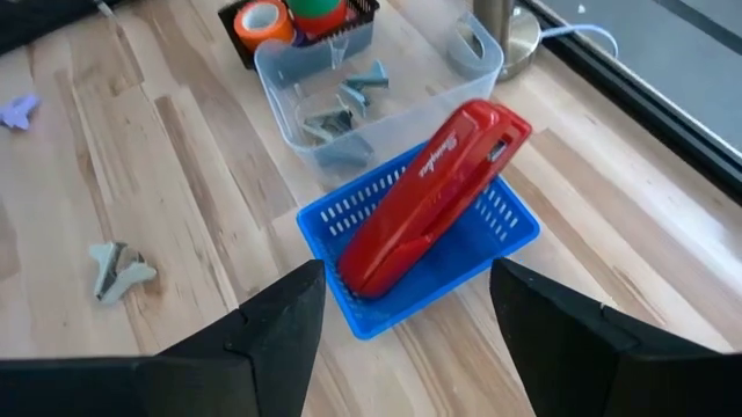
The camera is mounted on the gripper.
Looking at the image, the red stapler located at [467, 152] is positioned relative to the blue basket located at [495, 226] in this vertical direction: up.
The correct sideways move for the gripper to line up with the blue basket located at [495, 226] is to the right.
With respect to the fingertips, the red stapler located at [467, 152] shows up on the right side of the frame.
